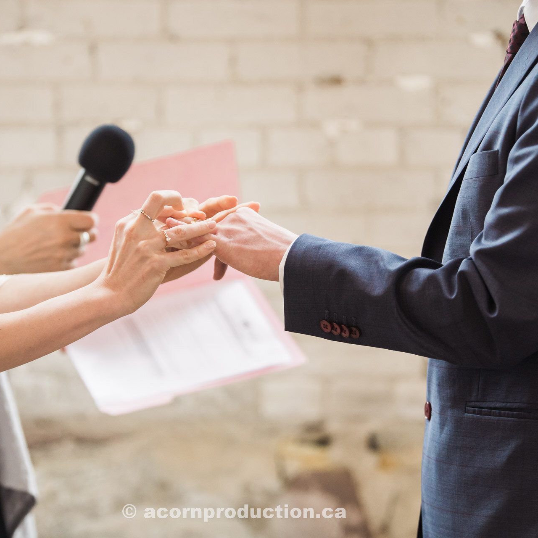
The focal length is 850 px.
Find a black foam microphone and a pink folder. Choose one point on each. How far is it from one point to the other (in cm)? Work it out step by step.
Black foam microphone: pixel (100, 165), depth ≈ 123.9 cm
Pink folder: pixel (197, 185), depth ≈ 137.8 cm
Gap across the image ≈ 13.7 cm
Depth gap = 137.8 - 123.9 = 13.9 cm
Distance = √(gap across the image² + depth gap²) = √(13.7² + 13.9²) = 19.5 cm
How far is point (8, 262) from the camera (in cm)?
131.8
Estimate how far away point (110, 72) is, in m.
1.87
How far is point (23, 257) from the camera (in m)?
1.31
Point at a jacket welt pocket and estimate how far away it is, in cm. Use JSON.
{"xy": [527, 411], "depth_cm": 93.5}
